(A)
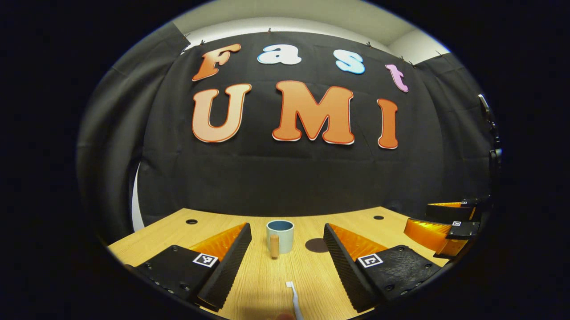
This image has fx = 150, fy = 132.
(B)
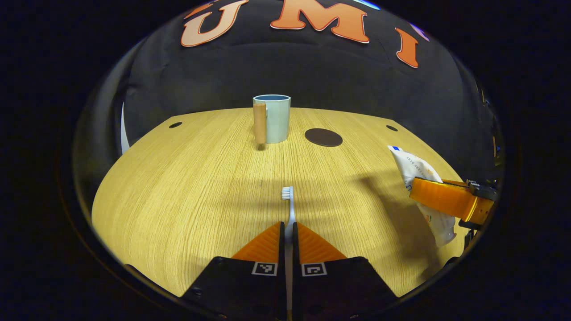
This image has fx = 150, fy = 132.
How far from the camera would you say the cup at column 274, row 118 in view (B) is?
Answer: 10.9 in
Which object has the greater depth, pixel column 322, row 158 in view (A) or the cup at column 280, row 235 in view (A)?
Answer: pixel column 322, row 158 in view (A)
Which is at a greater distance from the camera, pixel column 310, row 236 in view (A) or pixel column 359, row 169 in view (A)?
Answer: pixel column 359, row 169 in view (A)
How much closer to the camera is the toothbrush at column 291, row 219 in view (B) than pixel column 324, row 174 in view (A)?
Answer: 18.3 in
